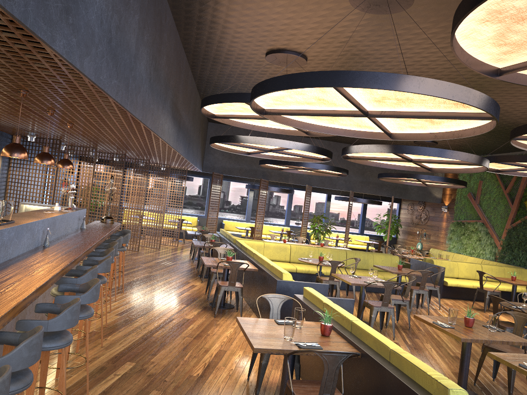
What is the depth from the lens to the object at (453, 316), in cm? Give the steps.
Opposite edges: (453, 308), (450, 324)
Physical size parallel to the image plane ≈ 19.4 cm
Size in pixels = √((453 − 450)² + (324 − 308)²) = 16 px
Focal length ≈ 460 px
Distance = focal length × physical size ÷ size in pixels = 460 × 19.4 ÷ 16 = 557.8 cm
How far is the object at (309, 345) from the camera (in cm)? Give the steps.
Opposite edges: (294, 343), (322, 349)
Physical size parallel to the image plane ≈ 23.9 cm
Size in pixels = √((322 − 294)² + (349 − 343)²) = 29 px
Distance = focal length × physical size ÷ size in pixels = 460 × 23.9 ÷ 29 = 379.1 cm
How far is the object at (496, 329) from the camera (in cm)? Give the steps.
Opposite edges: (482, 326), (505, 331)
Physical size parallel to the image plane ≈ 27.0 cm
Size in pixels = √((505 − 482)² + (331 − 326)²) = 24 px
Distance = focal length × physical size ÷ size in pixels = 460 × 27.0 ÷ 24 = 517.5 cm
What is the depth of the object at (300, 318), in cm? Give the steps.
Opposite edges: (300, 307), (298, 329)
Physical size parallel to the image plane ≈ 20.2 cm
Size in pixels = √((300 − 298)² + (329 − 307)²) = 22 px
Distance = focal length × physical size ÷ size in pixels = 460 × 20.2 ÷ 22 = 422.4 cm
